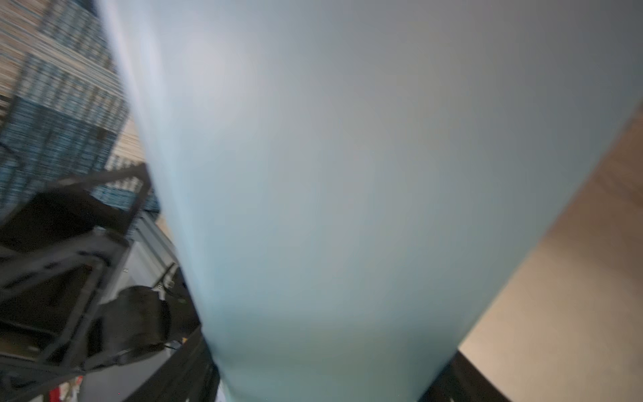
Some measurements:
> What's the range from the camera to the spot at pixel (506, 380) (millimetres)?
about 211 millimetres
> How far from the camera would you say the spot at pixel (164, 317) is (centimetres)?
about 32.0 centimetres
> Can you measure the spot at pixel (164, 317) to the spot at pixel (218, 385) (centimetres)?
about 33.4 centimetres
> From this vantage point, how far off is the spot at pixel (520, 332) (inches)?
about 8.4 inches
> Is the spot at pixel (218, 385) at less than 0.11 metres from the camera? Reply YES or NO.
YES
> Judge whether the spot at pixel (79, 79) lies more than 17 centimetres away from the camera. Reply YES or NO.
YES
